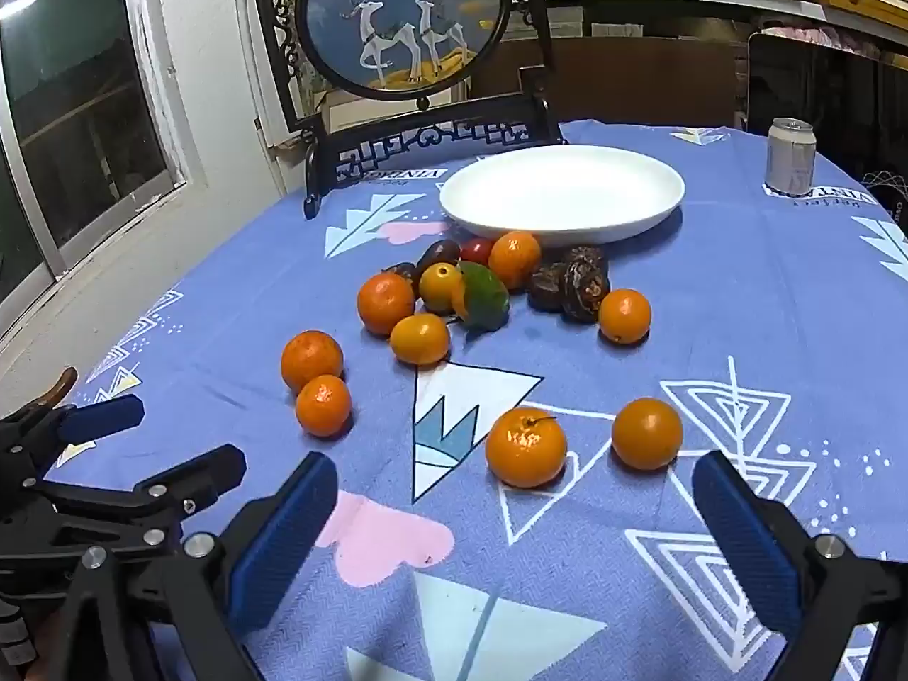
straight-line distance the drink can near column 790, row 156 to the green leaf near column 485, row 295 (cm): 41
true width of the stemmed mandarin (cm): 4
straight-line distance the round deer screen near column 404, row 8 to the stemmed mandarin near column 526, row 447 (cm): 59
